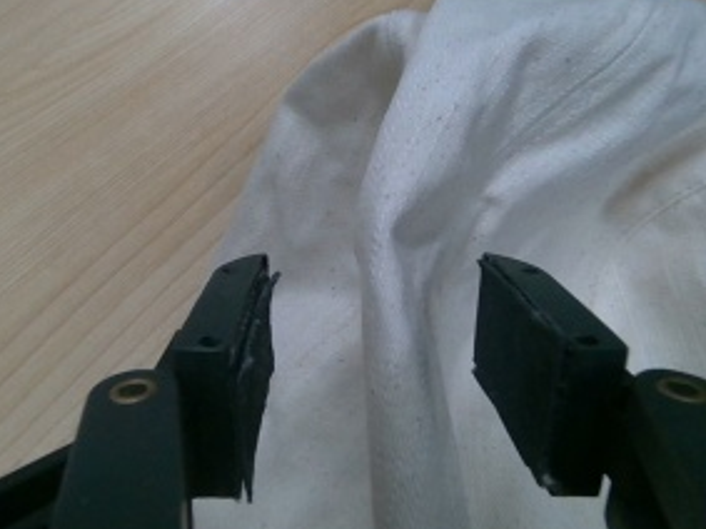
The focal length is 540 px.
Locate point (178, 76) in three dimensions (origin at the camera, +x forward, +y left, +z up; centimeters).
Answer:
(23.4, 7.8, 8.3)

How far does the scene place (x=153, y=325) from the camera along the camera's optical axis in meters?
0.19

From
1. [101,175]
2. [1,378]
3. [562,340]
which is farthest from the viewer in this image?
[101,175]

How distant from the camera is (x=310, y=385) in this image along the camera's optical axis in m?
0.17

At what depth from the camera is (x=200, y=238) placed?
0.20 m

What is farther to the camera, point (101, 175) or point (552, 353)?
point (101, 175)

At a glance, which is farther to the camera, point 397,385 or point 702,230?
point 702,230

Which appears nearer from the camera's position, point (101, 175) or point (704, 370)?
point (704, 370)

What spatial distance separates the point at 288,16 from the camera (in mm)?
247

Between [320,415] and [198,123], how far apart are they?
0.432ft

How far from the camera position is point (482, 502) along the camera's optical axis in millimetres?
159

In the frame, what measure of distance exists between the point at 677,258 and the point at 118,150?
0.678 ft

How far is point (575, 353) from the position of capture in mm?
72

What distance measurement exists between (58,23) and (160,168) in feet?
0.34

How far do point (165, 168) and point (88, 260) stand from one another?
0.05m

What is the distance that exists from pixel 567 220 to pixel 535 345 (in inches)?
4.11

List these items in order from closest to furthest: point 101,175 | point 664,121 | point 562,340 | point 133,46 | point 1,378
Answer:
point 562,340
point 664,121
point 1,378
point 101,175
point 133,46

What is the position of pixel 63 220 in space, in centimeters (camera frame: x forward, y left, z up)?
(20.7, 11.5, 1.7)

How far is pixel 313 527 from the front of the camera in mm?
159

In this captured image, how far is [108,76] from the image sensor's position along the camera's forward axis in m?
0.23

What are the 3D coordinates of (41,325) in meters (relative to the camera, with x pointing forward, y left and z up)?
(0.190, 0.115, -0.022)

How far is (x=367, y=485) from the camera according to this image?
16.3 centimetres
